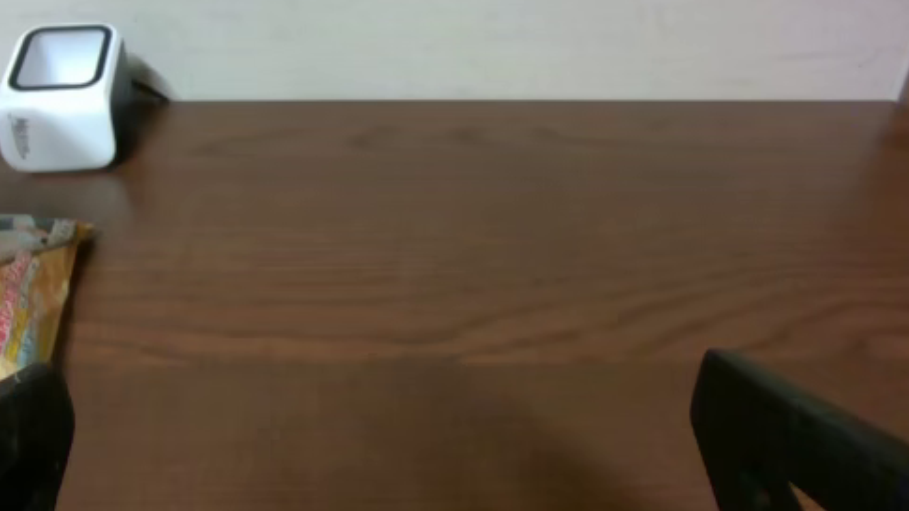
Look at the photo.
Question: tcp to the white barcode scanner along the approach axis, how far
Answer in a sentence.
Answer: The forward distance from the fingertips along the approach axis to the white barcode scanner is 0.373 m.

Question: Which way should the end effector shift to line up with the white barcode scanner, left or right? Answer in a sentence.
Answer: The lateral correction needed for the white barcode scanner is to the left.

